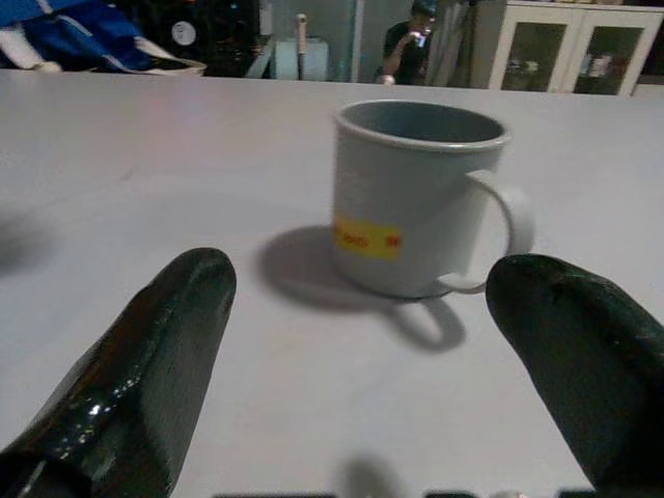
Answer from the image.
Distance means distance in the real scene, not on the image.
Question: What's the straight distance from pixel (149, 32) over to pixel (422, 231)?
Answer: ~91.4 cm

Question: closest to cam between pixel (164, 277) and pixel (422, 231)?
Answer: pixel (164, 277)

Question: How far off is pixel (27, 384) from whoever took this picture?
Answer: ~15.0 cm

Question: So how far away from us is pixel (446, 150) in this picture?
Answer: ~16.2 cm

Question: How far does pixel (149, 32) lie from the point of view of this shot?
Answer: ~86.7 cm

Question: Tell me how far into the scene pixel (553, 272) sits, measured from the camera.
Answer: ~8.2 cm

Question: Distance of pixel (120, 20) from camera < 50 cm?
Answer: nope

